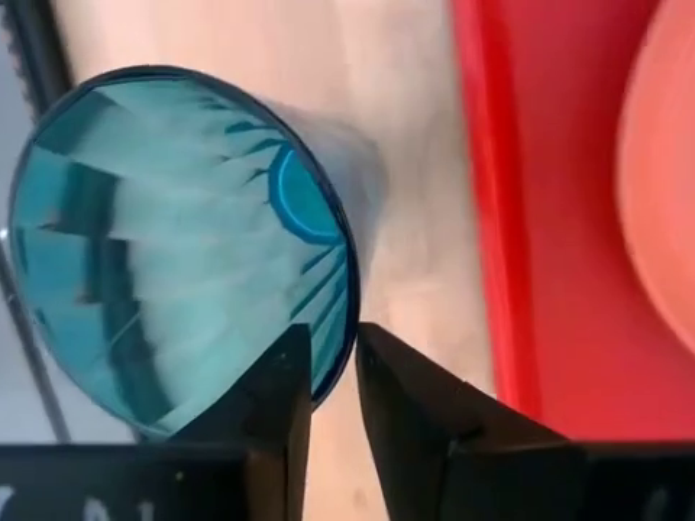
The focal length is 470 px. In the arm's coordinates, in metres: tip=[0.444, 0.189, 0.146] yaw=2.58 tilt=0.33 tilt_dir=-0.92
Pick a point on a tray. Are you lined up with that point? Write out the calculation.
Tray: at (598, 374)
Spot straight below the gripper: (399, 238)
Offset right in the picture ≈ 0.102 m
Offset up in the picture ≈ -0.066 m
Picture right, in the arm's axes = (cos(yaw), sin(yaw)) = (cos(2.58), sin(2.58)) = (-0.846, 0.533)
Picture up, in the arm's axes = (-sin(yaw), cos(yaw)) = (-0.533, -0.846)
Move = offset right × picture right + offset up × picture up = 0.102 × (-0.846, 0.533) + (-0.066) × (-0.533, -0.846) = (-0.051, 0.110) m
New position = tip + move = (0.444, 0.189) + (-0.051, 0.110) = (0.393, 0.299) m
Length of the move = √((-0.051)² + 0.110²) = 0.121 m
Lined up (within 0.02 m)? 0.121 ≥ 0.02, so no
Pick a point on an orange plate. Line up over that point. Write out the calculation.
Orange plate: at (685, 139)
Spot straight below the gripper: (399, 238)
Offset right in the picture ≈ 0.114 m
Offset up in the picture ≈ 0.049 m
Picture right, in the arm's axes = (cos(yaw), sin(yaw)) = (cos(2.58), sin(2.58)) = (-0.846, 0.533)
Picture up, in the arm's axes = (-sin(yaw), cos(yaw)) = (-0.533, -0.846)
Move = offset right × picture right + offset up × picture up = 0.114 × (-0.846, 0.533) + 0.049 × (-0.533, -0.846) = (-0.123, 0.019) m
New position = tip + move = (0.444, 0.189) + (-0.123, 0.019) = (0.321, 0.208) m
Length of the move = √((-0.123)² + 0.019²) = 0.124 m
Lined up before the move (within 0.02 m)? 0.124 ≥ 0.02, so no
